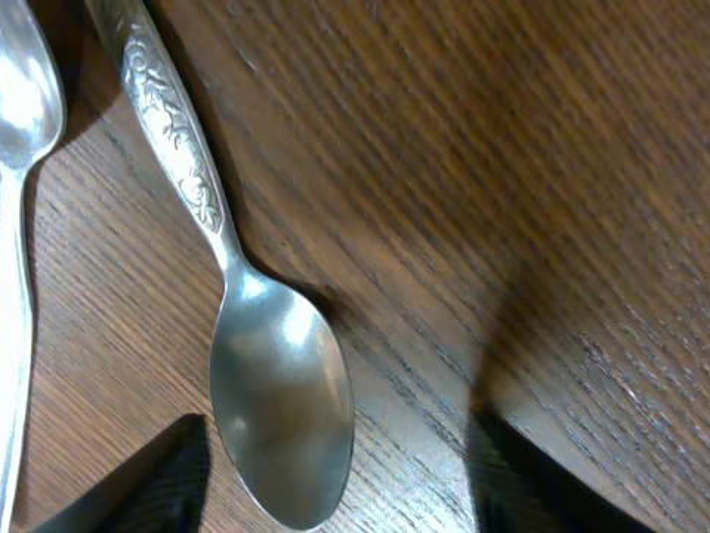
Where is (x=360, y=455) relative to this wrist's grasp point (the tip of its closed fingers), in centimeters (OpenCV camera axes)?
(0.5, 0.7, 0.8)

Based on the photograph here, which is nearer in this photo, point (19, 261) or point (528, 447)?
point (528, 447)

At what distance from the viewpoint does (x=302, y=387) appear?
0.096 meters

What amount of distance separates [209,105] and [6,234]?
0.176 ft

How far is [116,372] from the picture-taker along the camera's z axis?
105 millimetres

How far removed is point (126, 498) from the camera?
0.201 ft

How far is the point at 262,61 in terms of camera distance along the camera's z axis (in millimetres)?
81

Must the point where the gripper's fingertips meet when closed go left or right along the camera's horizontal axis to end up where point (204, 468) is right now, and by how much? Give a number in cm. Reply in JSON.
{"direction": "left", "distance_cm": 2.6}

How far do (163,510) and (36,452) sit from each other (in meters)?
0.067

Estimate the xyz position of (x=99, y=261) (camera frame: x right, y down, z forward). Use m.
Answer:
(-0.053, -0.001, 0.097)

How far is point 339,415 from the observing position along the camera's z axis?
3.83 inches

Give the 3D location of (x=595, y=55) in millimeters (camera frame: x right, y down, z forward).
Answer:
(37, -33, 75)

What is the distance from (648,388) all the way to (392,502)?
57 mm

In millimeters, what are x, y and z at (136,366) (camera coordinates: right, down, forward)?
(-48, 22, 104)

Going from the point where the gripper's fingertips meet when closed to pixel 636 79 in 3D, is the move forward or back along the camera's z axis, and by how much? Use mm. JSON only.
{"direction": "back", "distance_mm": 20}

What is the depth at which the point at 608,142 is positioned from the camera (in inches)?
3.10

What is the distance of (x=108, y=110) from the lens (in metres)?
0.087

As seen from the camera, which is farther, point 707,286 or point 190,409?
point 190,409

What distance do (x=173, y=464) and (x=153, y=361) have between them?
0.111ft

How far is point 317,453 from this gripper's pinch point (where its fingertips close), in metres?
0.008

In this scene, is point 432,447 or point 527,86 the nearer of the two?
point 527,86

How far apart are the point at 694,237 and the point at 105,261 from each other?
0.110 metres

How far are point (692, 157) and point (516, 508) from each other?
0.062 metres

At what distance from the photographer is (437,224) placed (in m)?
0.086

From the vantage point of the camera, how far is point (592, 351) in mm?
90
